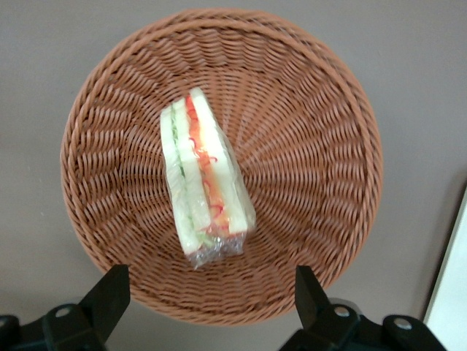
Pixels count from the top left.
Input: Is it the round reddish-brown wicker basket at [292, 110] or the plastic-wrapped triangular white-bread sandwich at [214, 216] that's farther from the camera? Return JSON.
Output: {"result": "round reddish-brown wicker basket"}
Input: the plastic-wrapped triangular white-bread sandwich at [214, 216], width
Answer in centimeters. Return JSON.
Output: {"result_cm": 5.4}
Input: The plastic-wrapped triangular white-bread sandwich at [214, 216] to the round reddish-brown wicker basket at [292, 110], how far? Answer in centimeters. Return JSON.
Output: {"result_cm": 15.0}
